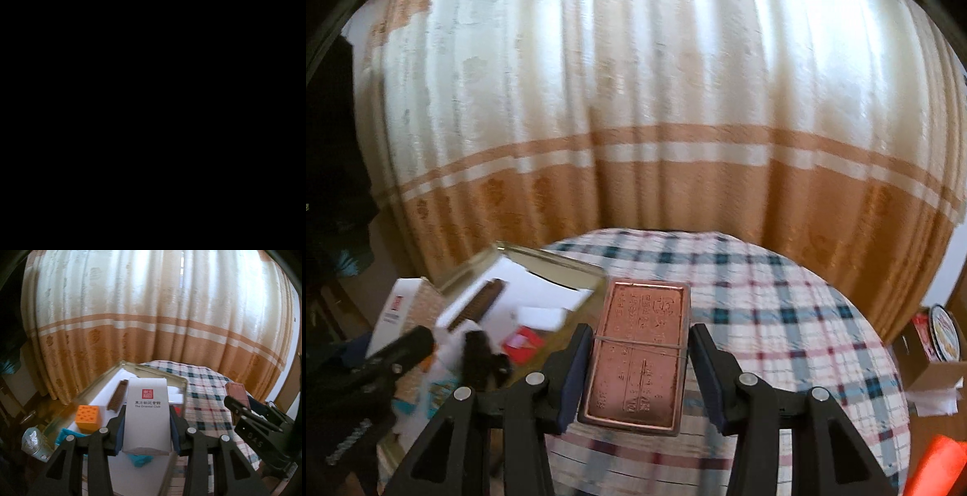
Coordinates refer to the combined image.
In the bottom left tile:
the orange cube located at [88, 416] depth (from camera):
16.4 centimeters
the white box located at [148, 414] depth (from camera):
9.9 centimeters
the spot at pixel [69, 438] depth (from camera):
6.2 centimeters
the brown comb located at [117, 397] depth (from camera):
24.3 centimeters
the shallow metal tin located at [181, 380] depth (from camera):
29.4 centimeters
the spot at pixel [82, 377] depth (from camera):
68.0 centimeters
